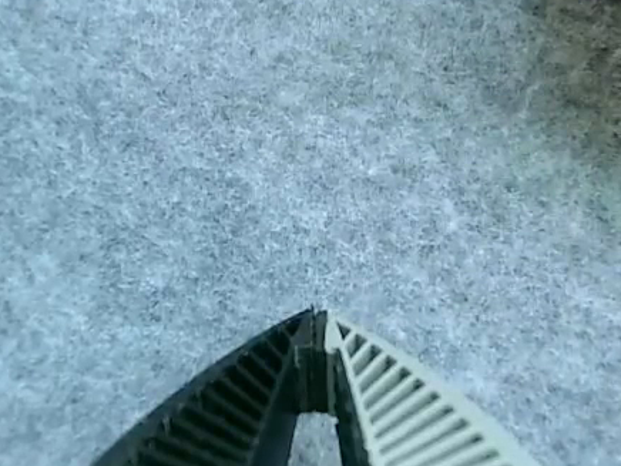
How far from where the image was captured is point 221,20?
0.460 feet

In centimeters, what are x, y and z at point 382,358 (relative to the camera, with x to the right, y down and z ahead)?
(1.2, 2.1, 10.9)

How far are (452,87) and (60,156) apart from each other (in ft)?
0.28

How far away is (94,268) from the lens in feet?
0.44

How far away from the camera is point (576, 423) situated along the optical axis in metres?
0.14

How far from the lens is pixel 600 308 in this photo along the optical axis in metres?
0.14

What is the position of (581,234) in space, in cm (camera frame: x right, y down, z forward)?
(6.0, 0.0, 14.0)

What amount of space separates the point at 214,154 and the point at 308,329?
0.04 metres

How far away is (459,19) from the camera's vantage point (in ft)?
0.47

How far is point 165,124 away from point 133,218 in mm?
21

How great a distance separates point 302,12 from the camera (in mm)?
141

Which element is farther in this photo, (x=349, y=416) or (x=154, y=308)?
(x=154, y=308)

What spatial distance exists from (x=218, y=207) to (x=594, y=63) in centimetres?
9.1

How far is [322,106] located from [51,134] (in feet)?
0.18

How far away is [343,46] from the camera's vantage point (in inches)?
5.56

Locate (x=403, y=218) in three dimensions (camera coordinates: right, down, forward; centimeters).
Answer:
(2.0, -0.3, 13.8)

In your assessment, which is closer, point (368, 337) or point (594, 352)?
point (368, 337)

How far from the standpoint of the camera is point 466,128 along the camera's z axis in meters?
0.14

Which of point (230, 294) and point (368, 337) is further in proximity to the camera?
point (230, 294)

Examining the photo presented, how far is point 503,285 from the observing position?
0.14 meters

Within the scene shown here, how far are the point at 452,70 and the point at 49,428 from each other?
0.367ft
